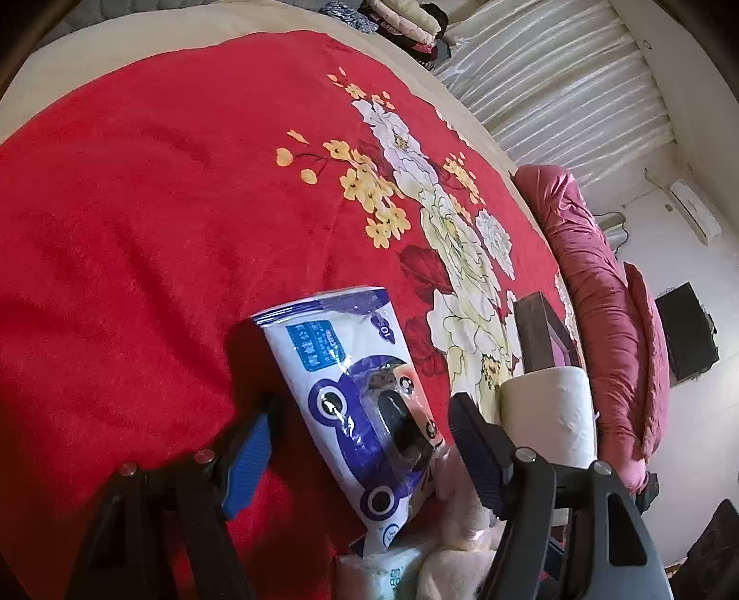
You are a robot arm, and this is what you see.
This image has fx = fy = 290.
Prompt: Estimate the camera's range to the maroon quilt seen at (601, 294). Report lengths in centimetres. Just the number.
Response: 77.4

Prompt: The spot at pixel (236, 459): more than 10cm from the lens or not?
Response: no

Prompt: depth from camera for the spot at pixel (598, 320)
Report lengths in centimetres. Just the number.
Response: 74.4

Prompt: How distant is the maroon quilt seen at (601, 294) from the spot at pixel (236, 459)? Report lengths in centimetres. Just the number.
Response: 111.1

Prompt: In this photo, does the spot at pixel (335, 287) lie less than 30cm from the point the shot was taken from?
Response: yes

